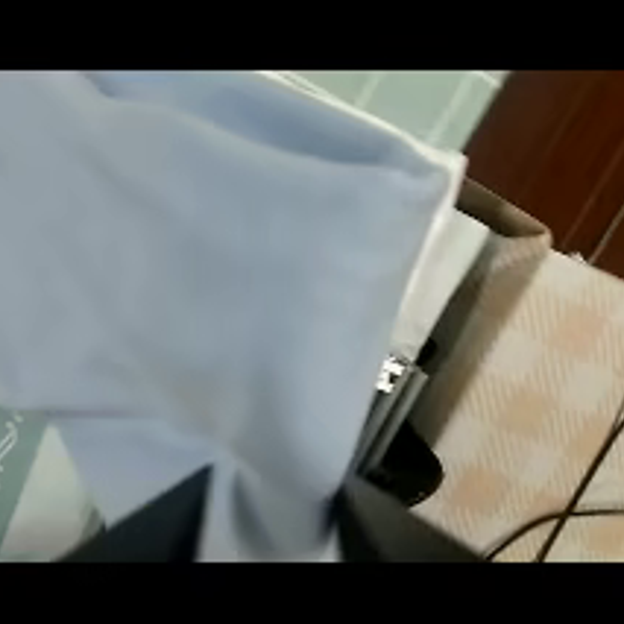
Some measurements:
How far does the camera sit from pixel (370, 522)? about 0.153 m
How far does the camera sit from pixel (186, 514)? about 0.156 m
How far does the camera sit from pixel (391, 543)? about 0.139 m
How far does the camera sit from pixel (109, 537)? about 0.136 m
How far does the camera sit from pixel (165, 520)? about 0.147 m
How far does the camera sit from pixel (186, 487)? about 0.170 m
